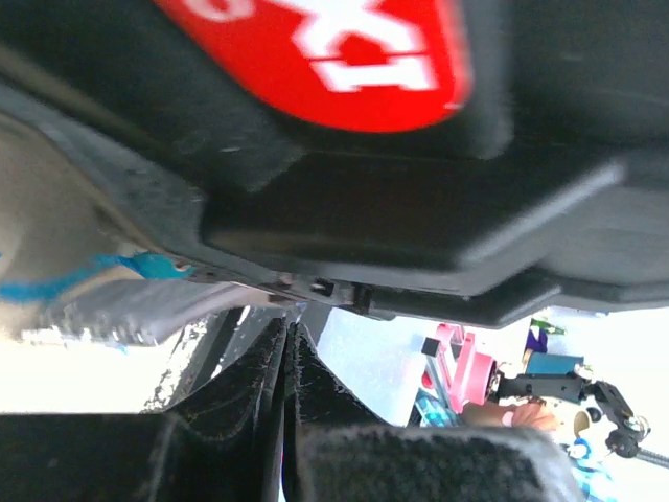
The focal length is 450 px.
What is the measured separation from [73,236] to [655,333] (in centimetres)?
242.5

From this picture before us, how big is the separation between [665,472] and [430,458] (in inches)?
87.03

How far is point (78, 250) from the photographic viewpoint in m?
0.17

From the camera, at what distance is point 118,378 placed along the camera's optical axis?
0.20m

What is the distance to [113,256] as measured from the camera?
18.8 centimetres

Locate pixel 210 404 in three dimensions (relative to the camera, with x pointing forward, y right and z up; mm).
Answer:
(78, -22, -27)

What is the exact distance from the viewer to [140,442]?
1.25 inches

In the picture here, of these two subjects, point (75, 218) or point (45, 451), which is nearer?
point (45, 451)

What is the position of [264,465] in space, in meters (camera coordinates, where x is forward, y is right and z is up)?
(0.082, -0.013, -0.039)

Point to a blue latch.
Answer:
(159, 267)

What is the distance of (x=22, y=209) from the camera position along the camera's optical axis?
151mm

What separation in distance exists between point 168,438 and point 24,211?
0.15 m

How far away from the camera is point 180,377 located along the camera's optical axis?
24.6 cm

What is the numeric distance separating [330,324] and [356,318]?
0.06 m

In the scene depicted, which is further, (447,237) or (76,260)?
(76,260)

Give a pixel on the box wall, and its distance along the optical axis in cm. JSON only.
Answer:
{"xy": [447, 209], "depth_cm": 8.7}

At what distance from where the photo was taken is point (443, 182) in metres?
0.09

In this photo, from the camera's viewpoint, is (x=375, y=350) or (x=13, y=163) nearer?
(x=13, y=163)

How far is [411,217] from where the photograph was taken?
8.8cm
